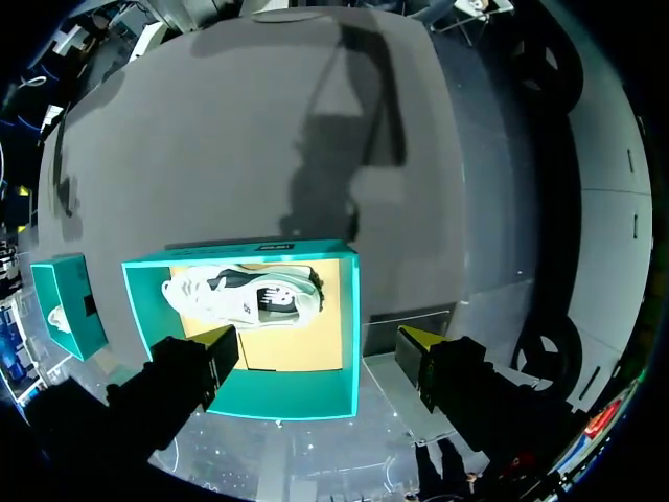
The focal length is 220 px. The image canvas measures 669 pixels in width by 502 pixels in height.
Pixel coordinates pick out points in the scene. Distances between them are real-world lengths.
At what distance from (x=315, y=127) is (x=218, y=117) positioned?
0.200 metres

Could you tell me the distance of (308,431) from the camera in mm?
483

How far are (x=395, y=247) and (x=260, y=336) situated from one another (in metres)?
0.323

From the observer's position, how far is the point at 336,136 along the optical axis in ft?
1.226

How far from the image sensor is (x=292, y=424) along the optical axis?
474mm

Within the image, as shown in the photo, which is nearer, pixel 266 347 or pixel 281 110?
pixel 281 110

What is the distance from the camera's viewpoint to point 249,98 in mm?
350

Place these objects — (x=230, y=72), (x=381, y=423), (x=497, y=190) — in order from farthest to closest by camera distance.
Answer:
(x=381, y=423), (x=497, y=190), (x=230, y=72)

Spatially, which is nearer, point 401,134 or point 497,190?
point 401,134

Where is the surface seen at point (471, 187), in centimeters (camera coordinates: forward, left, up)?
(40.4, -32.8, 13.7)

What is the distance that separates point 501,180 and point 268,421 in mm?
897

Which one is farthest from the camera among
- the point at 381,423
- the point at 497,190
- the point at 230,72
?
the point at 381,423

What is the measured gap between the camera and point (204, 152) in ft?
1.187

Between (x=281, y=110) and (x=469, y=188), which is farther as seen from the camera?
(x=469, y=188)

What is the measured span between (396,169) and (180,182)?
432mm

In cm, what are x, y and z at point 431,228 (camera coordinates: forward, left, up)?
(41.1, -21.3, 4.1)

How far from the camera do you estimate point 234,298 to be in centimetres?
30.4

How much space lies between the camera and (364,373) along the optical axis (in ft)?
1.477

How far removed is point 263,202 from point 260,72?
28.9 centimetres

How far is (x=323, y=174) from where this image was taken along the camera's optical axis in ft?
1.259

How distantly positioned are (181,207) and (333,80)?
403mm

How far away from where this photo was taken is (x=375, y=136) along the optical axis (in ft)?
1.238

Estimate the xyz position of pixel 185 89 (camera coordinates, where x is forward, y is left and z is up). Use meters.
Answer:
(0.330, 0.321, 0.367)
